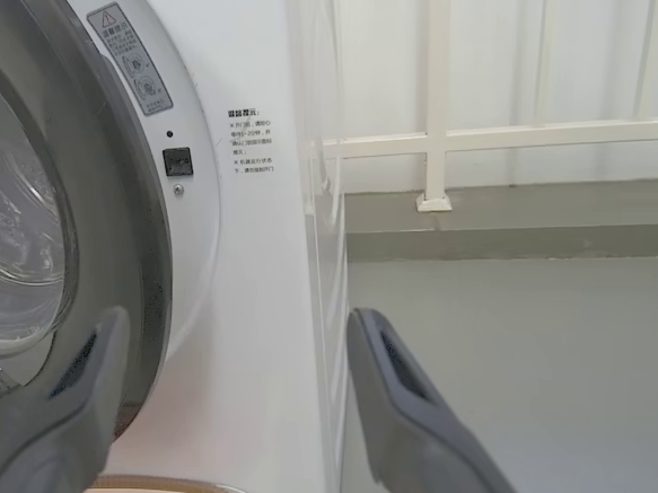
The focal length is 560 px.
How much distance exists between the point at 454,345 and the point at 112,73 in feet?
2.73

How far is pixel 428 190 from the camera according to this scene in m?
1.44

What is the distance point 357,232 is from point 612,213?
0.55 metres

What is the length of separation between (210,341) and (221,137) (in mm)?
185

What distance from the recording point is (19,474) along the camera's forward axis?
2.56 inches

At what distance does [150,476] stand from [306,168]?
0.38 metres

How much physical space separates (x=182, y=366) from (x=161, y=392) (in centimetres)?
4.3

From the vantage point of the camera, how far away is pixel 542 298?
117.9 centimetres

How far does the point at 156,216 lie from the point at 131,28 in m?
0.15

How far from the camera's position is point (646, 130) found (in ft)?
4.49

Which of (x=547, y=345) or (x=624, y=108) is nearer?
(x=547, y=345)

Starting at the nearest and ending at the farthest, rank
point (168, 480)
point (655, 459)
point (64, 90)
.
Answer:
1. point (64, 90)
2. point (168, 480)
3. point (655, 459)

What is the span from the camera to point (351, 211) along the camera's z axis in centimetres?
144.9

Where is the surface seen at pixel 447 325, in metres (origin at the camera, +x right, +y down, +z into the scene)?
(0.215, 0.151, 1.104)

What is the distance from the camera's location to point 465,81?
4.616ft

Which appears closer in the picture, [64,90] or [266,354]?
[64,90]

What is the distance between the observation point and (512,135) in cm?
139.5

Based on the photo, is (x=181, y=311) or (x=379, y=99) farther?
(x=379, y=99)

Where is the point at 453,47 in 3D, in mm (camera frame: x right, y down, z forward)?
(272, -454, 1375)

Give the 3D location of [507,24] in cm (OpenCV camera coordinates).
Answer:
(38.2, -49.2, 135.3)

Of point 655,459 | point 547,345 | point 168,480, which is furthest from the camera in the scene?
point 547,345

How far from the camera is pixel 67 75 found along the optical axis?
0.32 meters

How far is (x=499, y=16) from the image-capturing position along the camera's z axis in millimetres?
1347
